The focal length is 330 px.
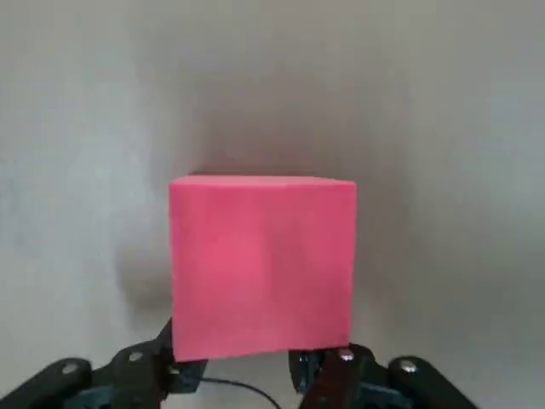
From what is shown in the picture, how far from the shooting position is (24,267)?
0.15m

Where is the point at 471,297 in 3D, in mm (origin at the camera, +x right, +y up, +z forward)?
(115, -53, 192)

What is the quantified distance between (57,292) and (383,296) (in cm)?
16.5

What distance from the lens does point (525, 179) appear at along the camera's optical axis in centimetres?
18.9

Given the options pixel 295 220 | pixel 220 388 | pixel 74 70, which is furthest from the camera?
pixel 220 388

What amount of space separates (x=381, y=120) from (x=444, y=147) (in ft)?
0.13

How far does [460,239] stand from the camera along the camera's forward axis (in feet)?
0.61

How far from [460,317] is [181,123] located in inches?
7.43

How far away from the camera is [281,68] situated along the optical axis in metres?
0.16

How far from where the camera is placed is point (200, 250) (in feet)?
0.34

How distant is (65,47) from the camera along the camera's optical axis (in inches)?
5.60

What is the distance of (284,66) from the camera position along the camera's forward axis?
0.16m

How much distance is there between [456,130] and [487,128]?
1.9 cm

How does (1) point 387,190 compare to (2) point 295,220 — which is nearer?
(2) point 295,220

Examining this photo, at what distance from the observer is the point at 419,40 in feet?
0.56

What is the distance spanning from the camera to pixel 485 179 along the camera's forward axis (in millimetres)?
185

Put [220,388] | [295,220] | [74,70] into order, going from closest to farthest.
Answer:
[295,220]
[74,70]
[220,388]

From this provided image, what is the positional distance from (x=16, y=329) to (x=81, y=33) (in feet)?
0.45

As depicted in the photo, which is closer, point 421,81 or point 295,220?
point 295,220

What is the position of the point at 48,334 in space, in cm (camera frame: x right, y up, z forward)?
(-10.7, -6.0, 15.4)

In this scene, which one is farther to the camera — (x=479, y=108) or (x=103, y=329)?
(x=479, y=108)

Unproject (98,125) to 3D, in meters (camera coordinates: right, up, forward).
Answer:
(-0.080, 0.037, 0.148)

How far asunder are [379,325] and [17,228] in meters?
0.19
